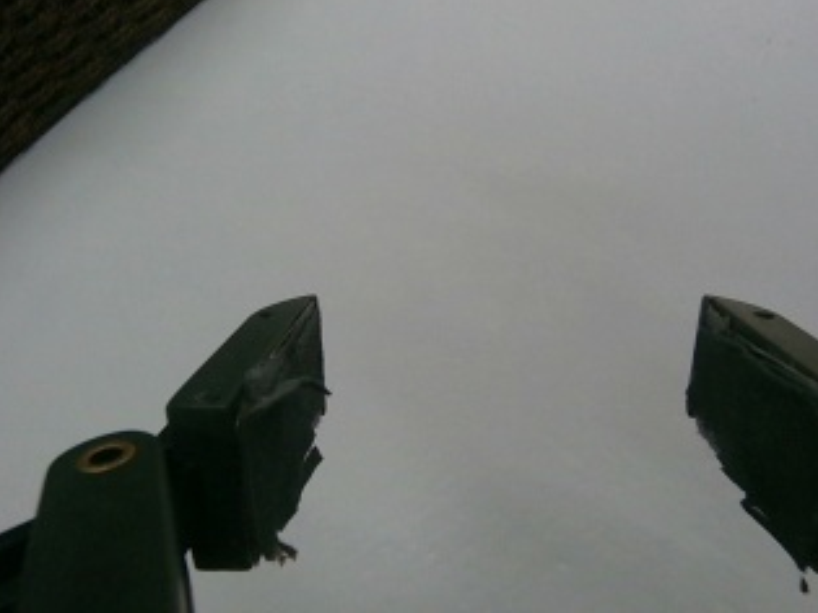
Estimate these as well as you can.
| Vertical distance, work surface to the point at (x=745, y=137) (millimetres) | 0 |
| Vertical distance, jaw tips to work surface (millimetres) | 78 |
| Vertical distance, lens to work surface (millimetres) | 178 |
